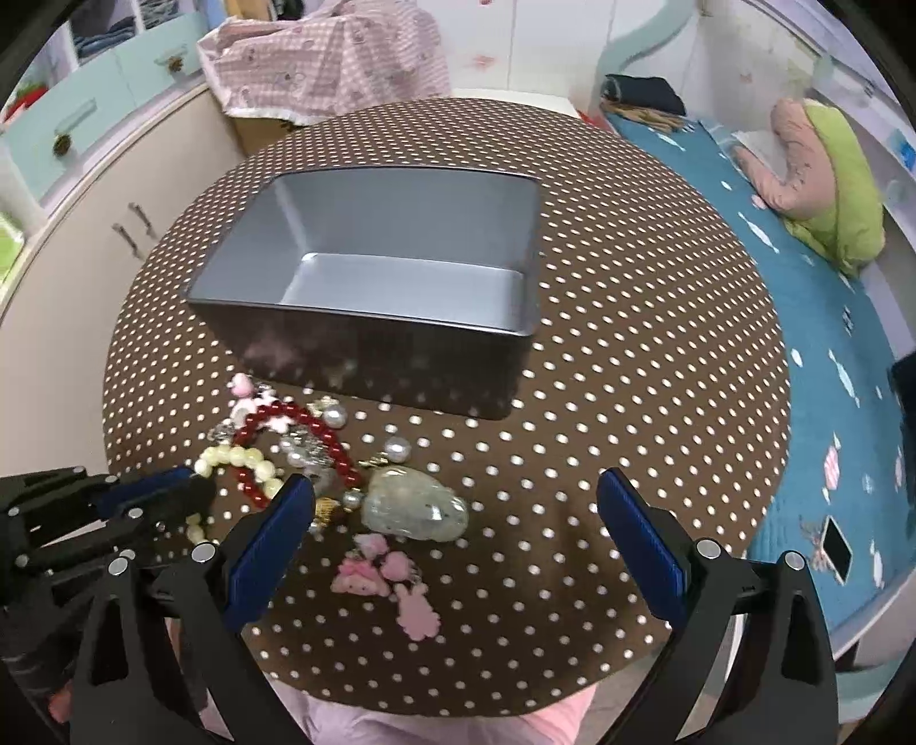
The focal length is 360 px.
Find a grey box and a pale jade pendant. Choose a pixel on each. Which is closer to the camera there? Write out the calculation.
Grey box: pixel (383, 283), depth: about 19.8 cm
Pale jade pendant: pixel (405, 502), depth: about 13.6 cm
Depths: 13.6 < 19.8
Answer: pale jade pendant
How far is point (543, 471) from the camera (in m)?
0.151
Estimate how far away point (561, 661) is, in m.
0.110
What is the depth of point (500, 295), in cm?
19.2
